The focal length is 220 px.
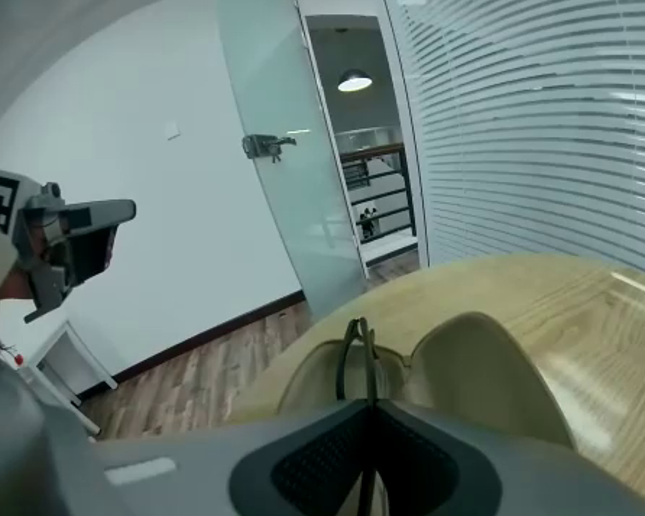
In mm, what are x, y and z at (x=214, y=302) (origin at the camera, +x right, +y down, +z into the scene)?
(-826, 316, 1615)

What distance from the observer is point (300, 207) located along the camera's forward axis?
0.910 m

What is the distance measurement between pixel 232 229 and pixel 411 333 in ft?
4.939

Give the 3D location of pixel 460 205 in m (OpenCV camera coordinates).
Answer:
(0.360, -0.152, 0.510)

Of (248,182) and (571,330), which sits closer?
(571,330)

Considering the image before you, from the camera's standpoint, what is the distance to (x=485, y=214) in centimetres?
43.9

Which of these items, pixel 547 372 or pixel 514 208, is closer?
pixel 547 372

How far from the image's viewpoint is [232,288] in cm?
161.2

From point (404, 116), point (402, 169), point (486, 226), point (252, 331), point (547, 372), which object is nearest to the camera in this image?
point (547, 372)

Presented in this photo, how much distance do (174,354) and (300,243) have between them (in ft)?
5.438

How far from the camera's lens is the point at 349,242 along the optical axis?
5.041 feet

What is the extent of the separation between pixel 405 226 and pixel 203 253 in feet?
5.609

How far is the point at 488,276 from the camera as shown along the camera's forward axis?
0.712 ft

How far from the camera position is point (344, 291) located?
50.43 inches

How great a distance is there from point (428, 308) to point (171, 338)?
205.8cm

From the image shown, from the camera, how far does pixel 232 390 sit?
3.685 ft

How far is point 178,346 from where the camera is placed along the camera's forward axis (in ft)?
5.381
